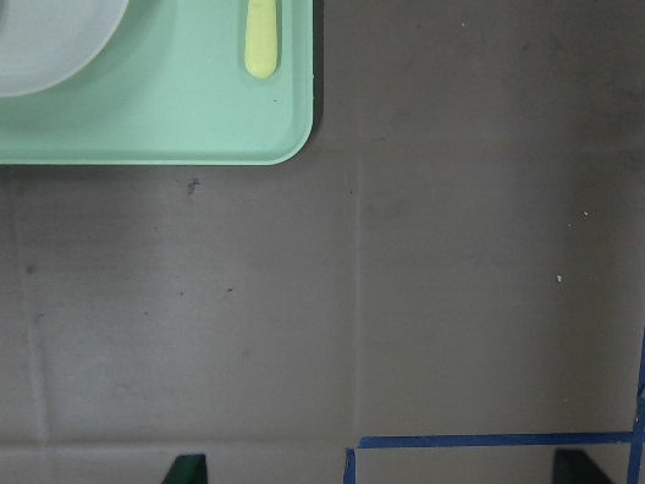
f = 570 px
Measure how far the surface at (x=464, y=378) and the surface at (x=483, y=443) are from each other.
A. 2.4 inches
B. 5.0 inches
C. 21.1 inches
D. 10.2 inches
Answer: A
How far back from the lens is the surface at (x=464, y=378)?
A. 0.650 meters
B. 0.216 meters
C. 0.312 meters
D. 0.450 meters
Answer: D
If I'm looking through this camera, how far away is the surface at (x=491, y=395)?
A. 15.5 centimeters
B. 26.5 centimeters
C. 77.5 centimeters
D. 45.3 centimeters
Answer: D
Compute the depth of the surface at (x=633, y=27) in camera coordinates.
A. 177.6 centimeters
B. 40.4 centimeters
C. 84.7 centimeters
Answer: B
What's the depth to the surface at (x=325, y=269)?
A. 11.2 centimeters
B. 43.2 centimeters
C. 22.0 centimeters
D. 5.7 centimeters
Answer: B
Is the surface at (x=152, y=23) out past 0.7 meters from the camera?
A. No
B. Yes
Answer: A
